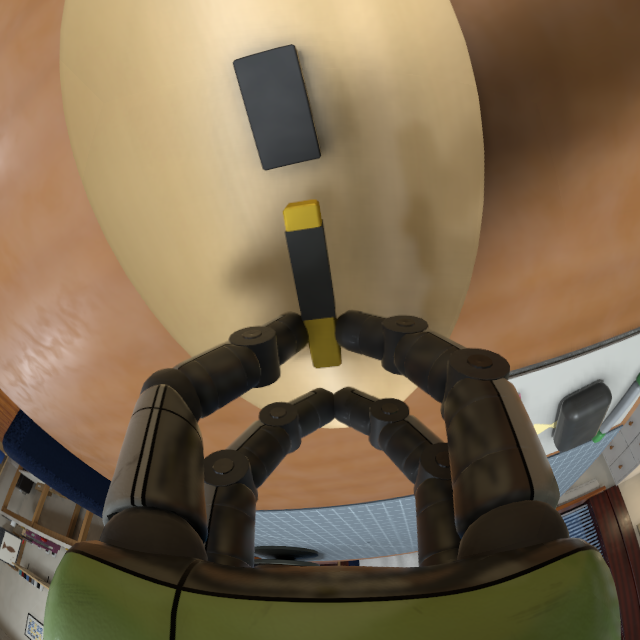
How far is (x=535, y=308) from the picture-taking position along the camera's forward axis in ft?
0.62

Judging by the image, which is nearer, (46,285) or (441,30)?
(441,30)

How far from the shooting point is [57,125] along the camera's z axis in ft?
0.36

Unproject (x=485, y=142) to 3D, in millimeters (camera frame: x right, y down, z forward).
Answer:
(81, -87, 126)

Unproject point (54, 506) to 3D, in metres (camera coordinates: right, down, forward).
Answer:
(-3.288, 2.310, 2.512)

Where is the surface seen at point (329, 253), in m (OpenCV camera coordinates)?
(0.005, -0.034, 0.163)

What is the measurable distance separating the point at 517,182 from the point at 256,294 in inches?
6.05

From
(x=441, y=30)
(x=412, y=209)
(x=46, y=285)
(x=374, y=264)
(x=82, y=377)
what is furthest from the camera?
(x=82, y=377)

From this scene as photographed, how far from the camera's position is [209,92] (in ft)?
0.36

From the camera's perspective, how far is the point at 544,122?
0.374ft

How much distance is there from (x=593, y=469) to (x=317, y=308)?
266.0cm

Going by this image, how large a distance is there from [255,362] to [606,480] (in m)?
2.70

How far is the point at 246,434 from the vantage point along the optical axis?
0.366 ft

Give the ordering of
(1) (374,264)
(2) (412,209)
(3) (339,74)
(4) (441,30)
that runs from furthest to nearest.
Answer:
(1) (374,264), (2) (412,209), (3) (339,74), (4) (441,30)

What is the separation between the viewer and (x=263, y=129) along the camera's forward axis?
0.364ft

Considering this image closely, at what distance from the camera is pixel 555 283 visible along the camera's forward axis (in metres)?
0.18

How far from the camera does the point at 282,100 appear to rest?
103mm

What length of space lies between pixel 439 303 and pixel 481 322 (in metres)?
0.08

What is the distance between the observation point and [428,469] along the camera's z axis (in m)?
0.09

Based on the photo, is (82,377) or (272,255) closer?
(272,255)

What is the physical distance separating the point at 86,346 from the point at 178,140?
193 millimetres

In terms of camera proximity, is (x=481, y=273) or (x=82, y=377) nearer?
(x=481, y=273)

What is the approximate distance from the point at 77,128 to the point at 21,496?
217.85 inches
